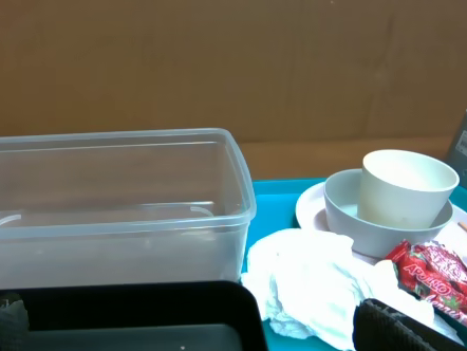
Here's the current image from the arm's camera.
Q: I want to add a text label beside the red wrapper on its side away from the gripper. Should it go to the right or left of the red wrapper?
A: right
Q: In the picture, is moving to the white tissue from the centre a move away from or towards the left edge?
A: away from
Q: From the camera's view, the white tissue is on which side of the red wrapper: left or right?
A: left
